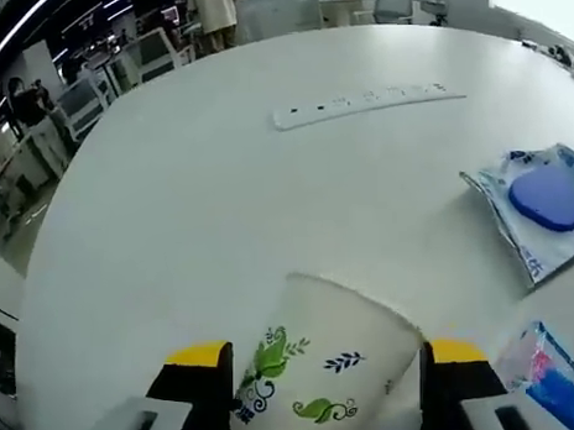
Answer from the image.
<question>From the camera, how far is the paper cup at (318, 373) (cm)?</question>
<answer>8.0 centimetres</answer>
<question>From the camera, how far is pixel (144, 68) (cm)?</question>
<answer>195.5 centimetres</answer>
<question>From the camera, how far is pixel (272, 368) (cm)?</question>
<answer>8.8 centimetres</answer>
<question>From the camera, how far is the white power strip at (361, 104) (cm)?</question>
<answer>30.3 centimetres</answer>
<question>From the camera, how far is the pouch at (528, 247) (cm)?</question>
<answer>12.9 centimetres</answer>
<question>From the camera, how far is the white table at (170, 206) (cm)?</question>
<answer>24.5 centimetres</answer>
